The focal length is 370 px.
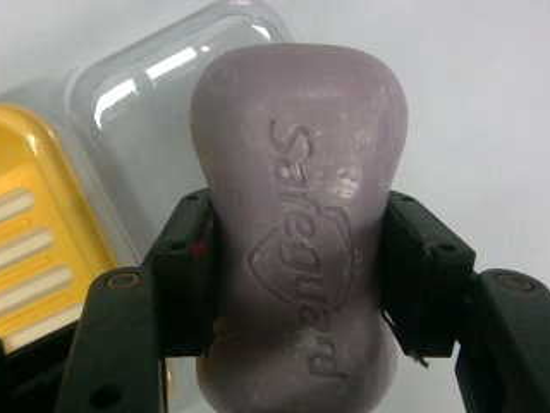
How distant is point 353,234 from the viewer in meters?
0.08

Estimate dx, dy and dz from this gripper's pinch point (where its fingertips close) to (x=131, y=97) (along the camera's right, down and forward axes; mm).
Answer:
(-67, -54, 43)

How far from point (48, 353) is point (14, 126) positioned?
0.295 feet

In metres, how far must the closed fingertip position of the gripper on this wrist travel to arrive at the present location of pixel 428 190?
0.09

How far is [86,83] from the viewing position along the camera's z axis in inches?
6.08

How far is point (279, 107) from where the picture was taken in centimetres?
7.3

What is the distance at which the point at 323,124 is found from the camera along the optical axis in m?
0.07

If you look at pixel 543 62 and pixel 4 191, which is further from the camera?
pixel 543 62

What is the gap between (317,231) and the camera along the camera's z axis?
0.08 meters

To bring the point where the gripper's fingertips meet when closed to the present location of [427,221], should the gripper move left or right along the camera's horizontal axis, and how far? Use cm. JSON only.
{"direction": "right", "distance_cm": 2.7}

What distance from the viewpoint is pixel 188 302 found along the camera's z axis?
0.07 m

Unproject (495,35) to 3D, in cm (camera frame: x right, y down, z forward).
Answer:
(9.8, -7.6, 16.9)

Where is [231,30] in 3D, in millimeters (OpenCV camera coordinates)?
(-19, -75, 158)

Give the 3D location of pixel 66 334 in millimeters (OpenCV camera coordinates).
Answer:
(-38, 23, 66)

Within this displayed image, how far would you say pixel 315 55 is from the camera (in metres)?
0.08

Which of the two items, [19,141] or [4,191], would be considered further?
[4,191]

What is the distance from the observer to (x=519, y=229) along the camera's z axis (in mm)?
177

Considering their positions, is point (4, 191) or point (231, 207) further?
point (4, 191)

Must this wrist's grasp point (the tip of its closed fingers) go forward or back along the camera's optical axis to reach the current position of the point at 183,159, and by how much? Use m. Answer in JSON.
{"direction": "forward", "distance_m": 0.047}

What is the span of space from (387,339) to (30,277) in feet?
0.47

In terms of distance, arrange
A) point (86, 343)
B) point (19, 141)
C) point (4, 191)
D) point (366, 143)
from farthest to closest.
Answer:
1. point (4, 191)
2. point (19, 141)
3. point (366, 143)
4. point (86, 343)

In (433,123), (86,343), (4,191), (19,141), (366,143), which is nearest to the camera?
(86,343)

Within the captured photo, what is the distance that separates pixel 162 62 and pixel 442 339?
0.14m

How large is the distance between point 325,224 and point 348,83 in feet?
0.09

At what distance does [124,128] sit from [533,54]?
0.18 meters

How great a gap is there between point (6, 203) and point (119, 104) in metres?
0.06

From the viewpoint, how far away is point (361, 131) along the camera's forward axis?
2.94 inches
